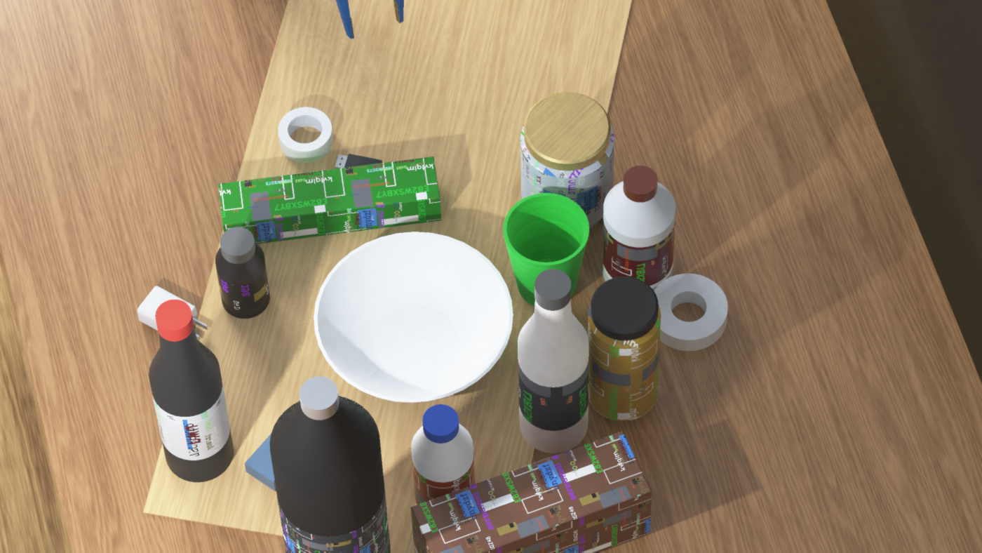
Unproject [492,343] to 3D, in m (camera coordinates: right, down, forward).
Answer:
(0.002, 0.059, 2.995)

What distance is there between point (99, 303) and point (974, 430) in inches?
30.97

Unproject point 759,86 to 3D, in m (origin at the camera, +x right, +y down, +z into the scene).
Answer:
(0.251, -0.177, 3.169)

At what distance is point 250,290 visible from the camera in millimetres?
3007

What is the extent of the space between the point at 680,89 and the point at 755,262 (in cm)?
20.1

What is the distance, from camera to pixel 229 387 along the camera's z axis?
3.007 m

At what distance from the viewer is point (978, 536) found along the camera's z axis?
2916 mm

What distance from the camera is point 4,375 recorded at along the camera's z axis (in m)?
3.718

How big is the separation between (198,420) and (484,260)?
313 mm

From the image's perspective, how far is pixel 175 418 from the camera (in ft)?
9.395

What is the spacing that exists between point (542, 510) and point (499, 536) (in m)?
0.044

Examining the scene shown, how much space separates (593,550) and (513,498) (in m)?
0.098

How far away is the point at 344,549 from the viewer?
2.773 meters

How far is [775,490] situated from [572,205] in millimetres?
307

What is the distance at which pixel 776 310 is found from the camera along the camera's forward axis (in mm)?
3040

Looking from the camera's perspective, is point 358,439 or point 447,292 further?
point 447,292

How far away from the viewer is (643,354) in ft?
9.472

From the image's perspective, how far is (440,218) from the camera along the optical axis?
309.2 cm

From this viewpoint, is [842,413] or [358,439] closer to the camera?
[358,439]

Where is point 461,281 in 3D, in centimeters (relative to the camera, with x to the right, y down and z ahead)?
(-2.7, 0.4, 303.6)
